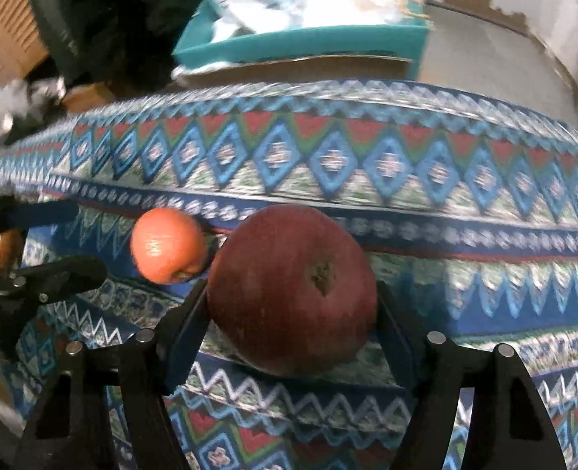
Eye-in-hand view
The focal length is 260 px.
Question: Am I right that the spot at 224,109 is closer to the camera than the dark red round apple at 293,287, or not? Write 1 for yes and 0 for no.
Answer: 0

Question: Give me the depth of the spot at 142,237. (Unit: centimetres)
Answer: 13.1 cm.

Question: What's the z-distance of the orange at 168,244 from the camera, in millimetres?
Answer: 128 mm.

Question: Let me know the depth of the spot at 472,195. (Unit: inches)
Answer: 5.4 in.

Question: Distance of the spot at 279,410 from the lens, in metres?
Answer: 0.128 m.

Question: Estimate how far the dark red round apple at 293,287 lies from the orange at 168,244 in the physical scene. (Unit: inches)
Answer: 3.2 in.

